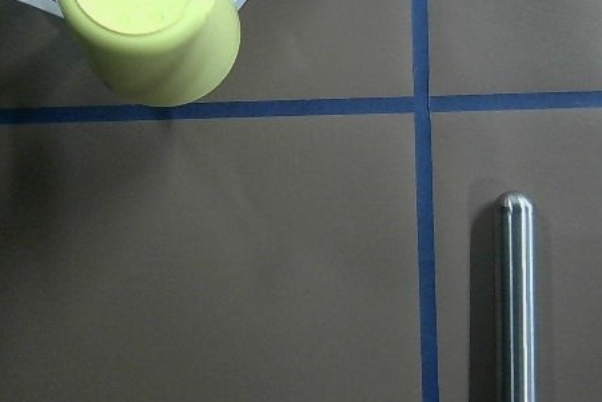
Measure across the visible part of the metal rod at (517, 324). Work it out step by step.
Physical span ≈ 2.1 cm
Opposite edges: (498, 324), (535, 324)
Span in the image = 535 - 498 = 37 px
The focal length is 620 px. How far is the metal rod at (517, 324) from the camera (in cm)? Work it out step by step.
Distance from the camera = focal length · physical span / span in the image = 620 · 2.1 / 37 = 35.2 cm
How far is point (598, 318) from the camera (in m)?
0.367
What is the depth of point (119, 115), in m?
0.379
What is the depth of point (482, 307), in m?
0.369
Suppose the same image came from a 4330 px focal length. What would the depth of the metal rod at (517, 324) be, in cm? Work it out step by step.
Distance from the camera = focal length · physical span / span in the image = 4330 · 2.1 / 37 = 245.8 cm
